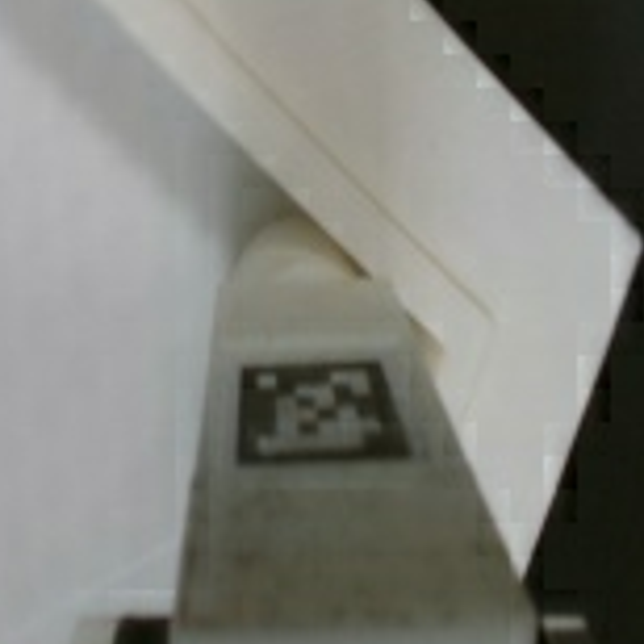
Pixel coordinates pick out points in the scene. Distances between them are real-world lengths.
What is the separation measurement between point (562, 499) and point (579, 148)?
0.047 metres

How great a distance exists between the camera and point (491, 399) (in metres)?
0.126

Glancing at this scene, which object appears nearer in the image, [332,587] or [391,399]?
[332,587]

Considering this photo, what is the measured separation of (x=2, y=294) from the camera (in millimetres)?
136

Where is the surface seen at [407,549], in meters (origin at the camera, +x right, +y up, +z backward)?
(0.008, -0.013, -0.066)

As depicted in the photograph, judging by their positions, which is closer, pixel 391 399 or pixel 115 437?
pixel 391 399

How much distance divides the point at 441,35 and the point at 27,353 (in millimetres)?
92

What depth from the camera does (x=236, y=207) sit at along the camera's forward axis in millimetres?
139

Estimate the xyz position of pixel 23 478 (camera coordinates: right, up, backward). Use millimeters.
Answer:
(-66, -19, -142)

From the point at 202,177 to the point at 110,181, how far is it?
0.019 metres

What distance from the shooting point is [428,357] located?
0.123 metres

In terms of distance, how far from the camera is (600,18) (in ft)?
0.478

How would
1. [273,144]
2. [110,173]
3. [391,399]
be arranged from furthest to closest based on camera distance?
[110,173] → [273,144] → [391,399]

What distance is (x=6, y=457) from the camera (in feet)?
0.461

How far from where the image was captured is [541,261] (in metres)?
0.123

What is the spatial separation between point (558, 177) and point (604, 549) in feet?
0.225

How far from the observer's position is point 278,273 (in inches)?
4.73

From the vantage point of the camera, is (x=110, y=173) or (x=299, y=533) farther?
(x=110, y=173)

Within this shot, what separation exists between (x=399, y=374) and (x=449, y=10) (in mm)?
66

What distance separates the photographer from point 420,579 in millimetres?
63

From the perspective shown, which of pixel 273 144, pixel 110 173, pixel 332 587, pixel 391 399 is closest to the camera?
pixel 332 587

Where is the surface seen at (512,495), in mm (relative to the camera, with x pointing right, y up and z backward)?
(36, -19, -129)
